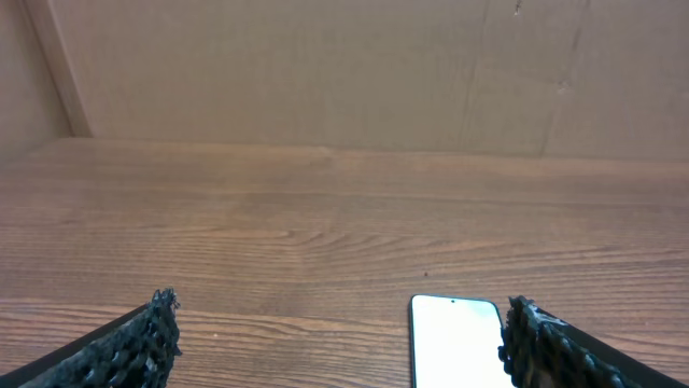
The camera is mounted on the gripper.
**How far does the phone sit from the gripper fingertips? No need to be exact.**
From the fingertips, the distance to the phone comes to 0.23 m.

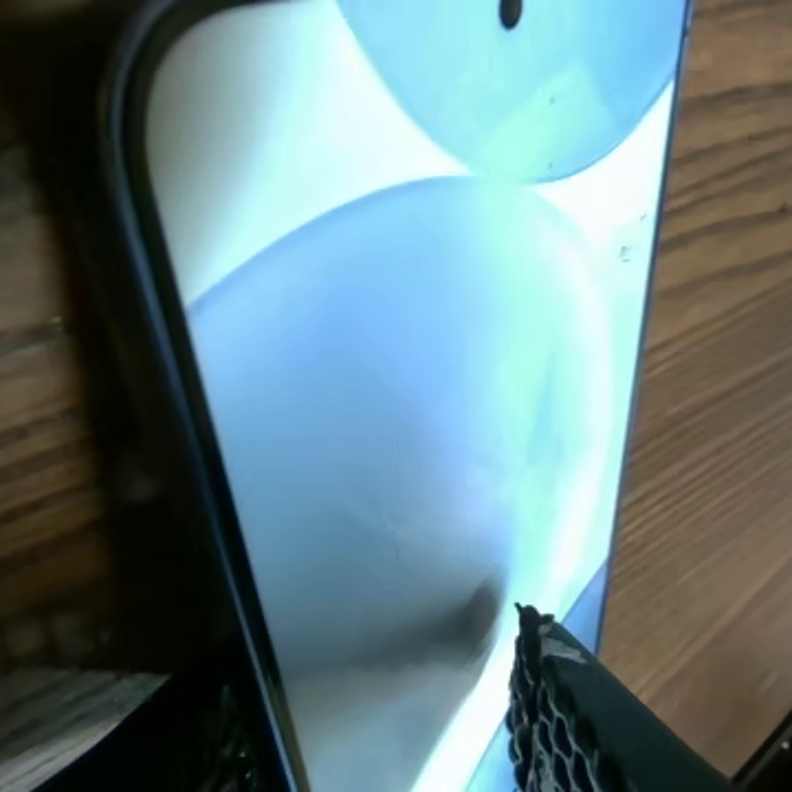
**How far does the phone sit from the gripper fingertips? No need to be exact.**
From the fingertips, the distance to the phone comes to 0.06 m.

